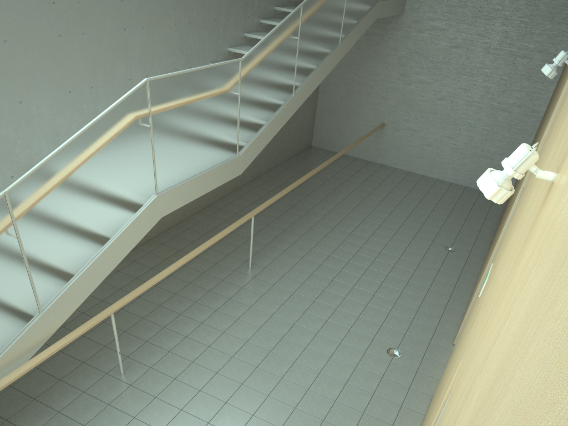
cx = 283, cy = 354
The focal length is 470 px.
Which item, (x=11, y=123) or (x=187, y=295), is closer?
(x=11, y=123)

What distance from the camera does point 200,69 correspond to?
4.54 m

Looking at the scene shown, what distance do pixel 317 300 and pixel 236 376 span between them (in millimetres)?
1886

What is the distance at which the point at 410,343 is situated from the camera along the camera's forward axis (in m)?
5.93

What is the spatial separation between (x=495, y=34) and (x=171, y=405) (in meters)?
9.08

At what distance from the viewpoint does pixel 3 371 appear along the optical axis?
375 cm

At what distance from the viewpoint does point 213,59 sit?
7.04 m

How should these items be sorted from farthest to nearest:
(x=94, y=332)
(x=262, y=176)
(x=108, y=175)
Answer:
(x=262, y=176), (x=94, y=332), (x=108, y=175)

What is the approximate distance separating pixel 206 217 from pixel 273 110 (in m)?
2.42

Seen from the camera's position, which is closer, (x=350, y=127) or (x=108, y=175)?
(x=108, y=175)

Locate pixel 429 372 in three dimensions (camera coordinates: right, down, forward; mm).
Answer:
(1715, 217, 5549)

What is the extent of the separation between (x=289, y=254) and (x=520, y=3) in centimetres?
627

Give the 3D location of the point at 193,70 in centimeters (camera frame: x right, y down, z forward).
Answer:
(-85, -268, 445)

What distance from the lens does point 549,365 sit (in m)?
0.57

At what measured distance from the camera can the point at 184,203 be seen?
5082mm

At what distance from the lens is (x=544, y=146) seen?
319 centimetres

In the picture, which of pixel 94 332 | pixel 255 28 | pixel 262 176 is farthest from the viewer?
pixel 262 176

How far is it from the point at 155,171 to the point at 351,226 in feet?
14.9

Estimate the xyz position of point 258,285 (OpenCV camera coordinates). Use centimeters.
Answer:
(-36, -95, 659)

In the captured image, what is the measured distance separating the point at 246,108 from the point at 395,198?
4777 mm

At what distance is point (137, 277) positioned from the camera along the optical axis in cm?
647

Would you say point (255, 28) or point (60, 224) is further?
point (255, 28)

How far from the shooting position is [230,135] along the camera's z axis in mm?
5416
